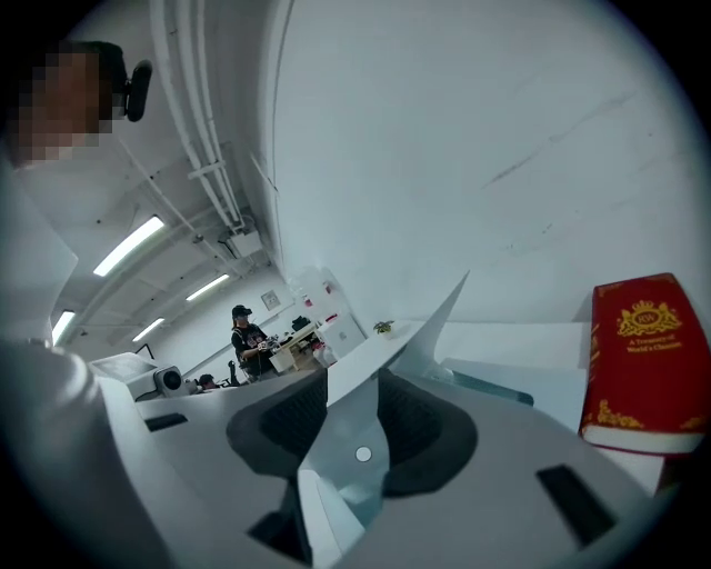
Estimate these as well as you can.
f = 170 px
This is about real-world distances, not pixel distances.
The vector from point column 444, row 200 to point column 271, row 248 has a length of 373cm.
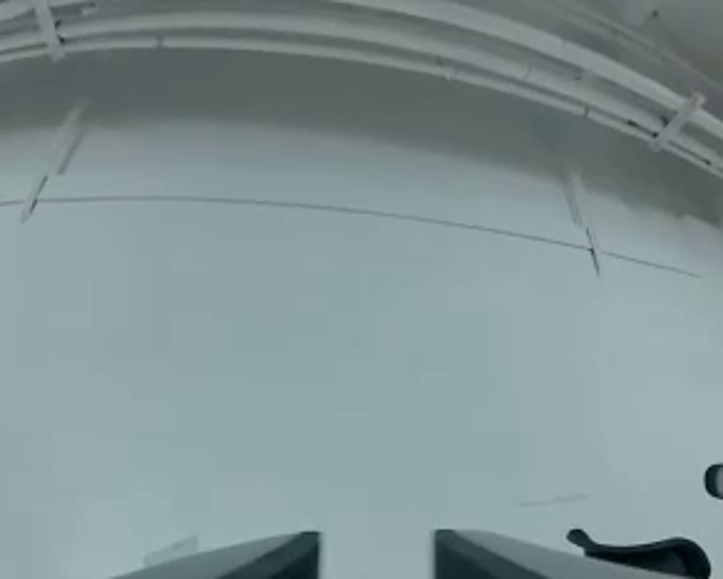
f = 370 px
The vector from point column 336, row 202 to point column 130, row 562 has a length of 141cm.
